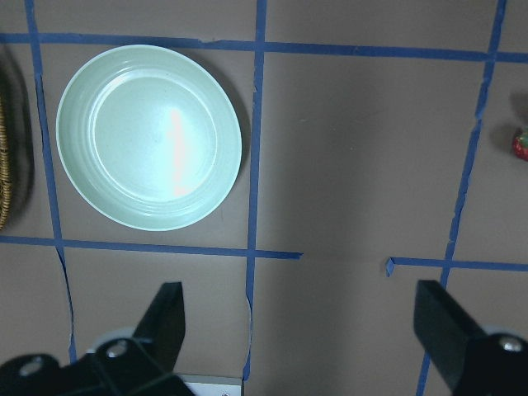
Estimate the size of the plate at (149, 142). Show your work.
Real size ≈ 19.7 cm
Edges: (148, 45), (148, 229)
Size in the image = 229 − 45 = 184 px
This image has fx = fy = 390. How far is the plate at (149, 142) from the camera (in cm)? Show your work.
Distance = focal length × real size / size in the image = 390 × 19.7 / 184 = 41.8 cm
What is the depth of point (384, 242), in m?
0.46
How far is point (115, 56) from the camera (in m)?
0.38
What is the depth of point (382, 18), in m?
0.39
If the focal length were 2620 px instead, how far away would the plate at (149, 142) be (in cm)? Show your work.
Distance = focal length × real size / size in the image = 2620 × 19.7 / 184 = 280.5 cm
